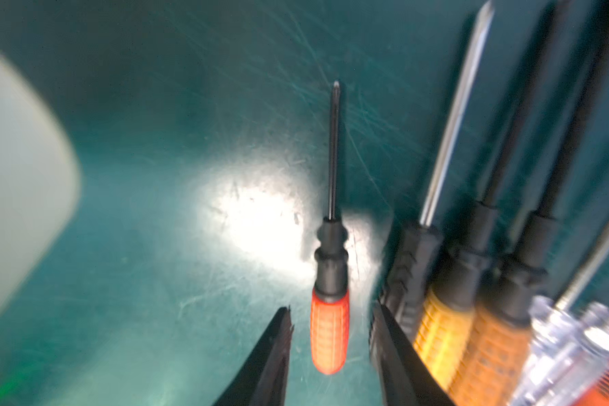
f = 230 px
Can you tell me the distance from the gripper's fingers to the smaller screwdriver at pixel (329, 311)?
Something like 0.008 m.
